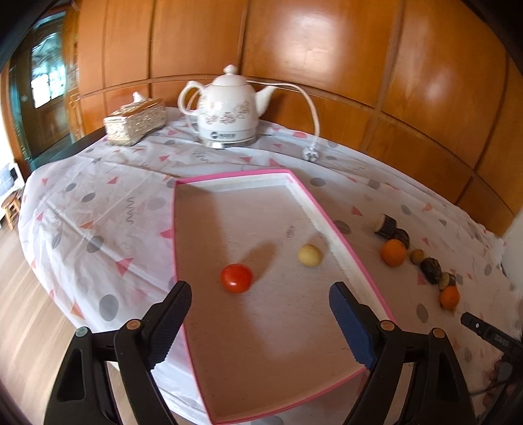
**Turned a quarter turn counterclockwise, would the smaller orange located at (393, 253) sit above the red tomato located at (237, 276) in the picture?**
Yes

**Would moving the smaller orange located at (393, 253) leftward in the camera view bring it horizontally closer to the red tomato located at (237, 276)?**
Yes

